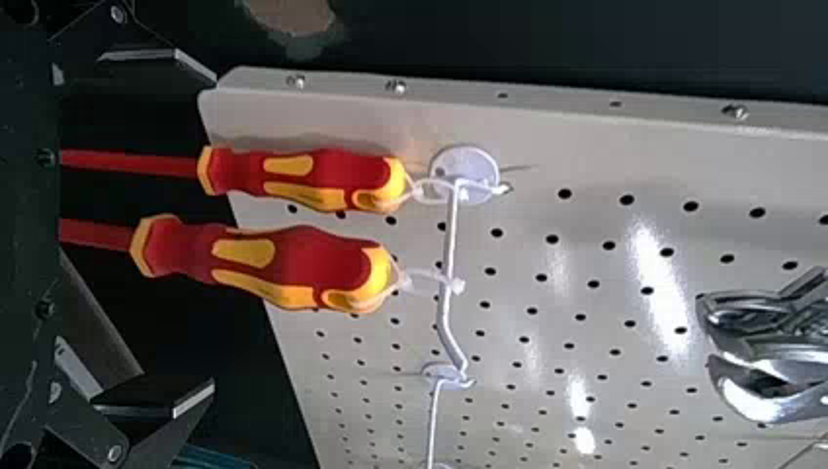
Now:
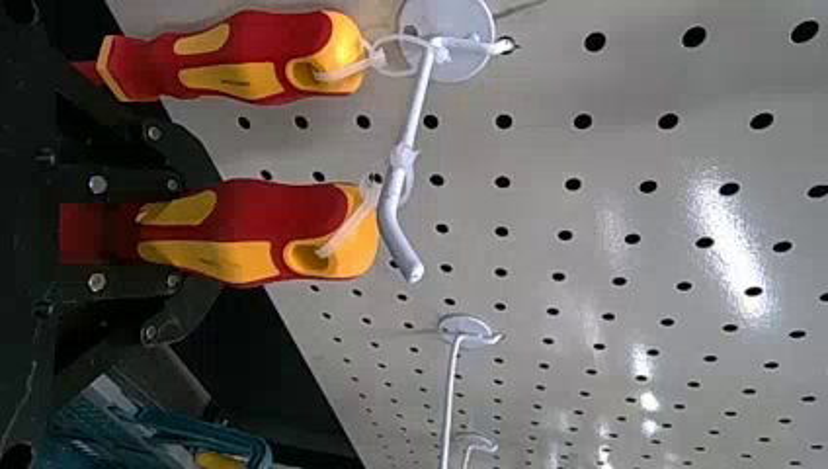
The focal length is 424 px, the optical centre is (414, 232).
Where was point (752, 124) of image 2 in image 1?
[661, 253]
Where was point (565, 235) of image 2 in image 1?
[532, 311]
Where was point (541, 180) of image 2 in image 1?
[519, 273]
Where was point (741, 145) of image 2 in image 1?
[654, 265]
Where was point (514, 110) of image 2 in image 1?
[505, 226]
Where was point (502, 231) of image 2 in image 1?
[485, 304]
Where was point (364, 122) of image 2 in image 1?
[391, 220]
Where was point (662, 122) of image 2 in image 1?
[605, 245]
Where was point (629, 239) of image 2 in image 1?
[578, 317]
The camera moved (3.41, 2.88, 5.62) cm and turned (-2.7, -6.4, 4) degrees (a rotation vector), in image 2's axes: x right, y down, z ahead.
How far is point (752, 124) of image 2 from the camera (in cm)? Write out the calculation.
Same point in image 1: (661, 253)
Lens distortion: small
Corrected for the turn = (661, 253) rotated by (2.7, 6.4, -4) degrees = (729, 214)
Parallax in y = 214 - 124 = 90 px
Pixels from centre = 214 - 232 = -18 px
Depth = (focal length × move down - pixels from centre × move ahead) / parallax = (424 × 2.88 - (-18) × 5.62) / 90 = (1221.12 - (-101.16)) / 90 = 1322.28 / 90 = 14.7 cm
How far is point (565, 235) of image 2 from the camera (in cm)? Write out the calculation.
Same point in image 1: (532, 311)
Lens distortion: small
Corrected for the turn = (532, 311) rotated by (2.7, 6.4, -4) degrees = (589, 283)
Parallax in y = 283 - 235 = 48 px
Pixels from centre = 283 - 232 = 51 px
Depth = (focal length × move down - pixels from centre × move ahead) / parallax = (424 × 2.88 - 51 × 5.62) / 48 = (1221.12 - 286.62) / 48 = 934.5 / 48 = 19.5 cm
